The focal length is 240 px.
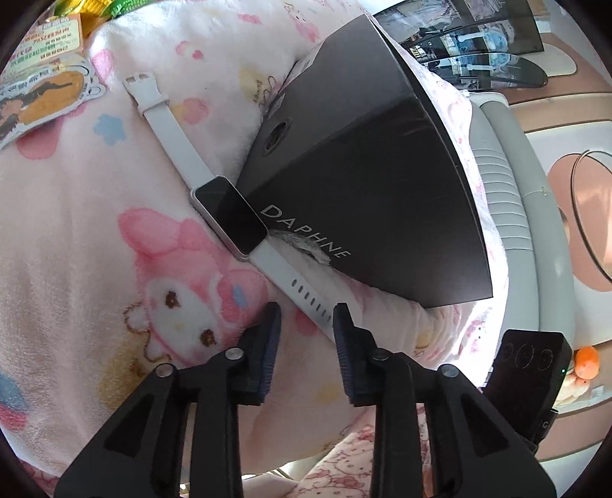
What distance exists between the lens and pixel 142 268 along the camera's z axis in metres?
0.073

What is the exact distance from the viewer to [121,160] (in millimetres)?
74

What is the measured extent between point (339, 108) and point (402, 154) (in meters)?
0.031

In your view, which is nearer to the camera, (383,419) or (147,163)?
(383,419)

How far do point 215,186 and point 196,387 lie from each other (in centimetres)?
8.8

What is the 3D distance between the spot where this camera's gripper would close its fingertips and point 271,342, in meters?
0.042

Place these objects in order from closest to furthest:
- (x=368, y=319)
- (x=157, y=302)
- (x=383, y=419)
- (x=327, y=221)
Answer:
(x=383, y=419)
(x=157, y=302)
(x=327, y=221)
(x=368, y=319)

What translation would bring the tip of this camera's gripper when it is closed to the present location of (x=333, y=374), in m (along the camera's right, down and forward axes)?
(0.018, 0.042, 0.000)

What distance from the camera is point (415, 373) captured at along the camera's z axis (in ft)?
0.234

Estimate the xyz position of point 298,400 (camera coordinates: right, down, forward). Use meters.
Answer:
(-0.004, 0.087, 0.117)

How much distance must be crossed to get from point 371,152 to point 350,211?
1.60 inches

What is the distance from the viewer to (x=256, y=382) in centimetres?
7.0

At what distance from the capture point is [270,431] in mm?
109

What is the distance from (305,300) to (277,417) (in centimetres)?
7.3

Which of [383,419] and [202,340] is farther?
[202,340]

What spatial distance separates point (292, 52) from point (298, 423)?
339mm

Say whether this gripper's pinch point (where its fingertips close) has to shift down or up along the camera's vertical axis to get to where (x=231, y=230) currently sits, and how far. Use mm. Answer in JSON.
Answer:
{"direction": "up", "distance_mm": 44}

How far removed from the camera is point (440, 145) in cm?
7.0

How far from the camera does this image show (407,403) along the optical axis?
0.175ft

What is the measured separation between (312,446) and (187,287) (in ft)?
0.472

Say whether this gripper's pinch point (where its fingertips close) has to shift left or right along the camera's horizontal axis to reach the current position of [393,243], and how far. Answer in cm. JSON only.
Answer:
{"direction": "right", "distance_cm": 5.5}

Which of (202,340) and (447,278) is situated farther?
(447,278)

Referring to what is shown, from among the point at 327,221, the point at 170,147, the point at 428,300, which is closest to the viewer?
the point at 170,147

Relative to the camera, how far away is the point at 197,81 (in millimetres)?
112

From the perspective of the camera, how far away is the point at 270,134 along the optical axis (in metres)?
0.129

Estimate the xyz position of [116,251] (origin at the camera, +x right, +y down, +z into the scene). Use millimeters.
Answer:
(-69, 0, 66)

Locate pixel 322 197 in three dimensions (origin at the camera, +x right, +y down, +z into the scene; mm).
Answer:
(9, -25, 110)
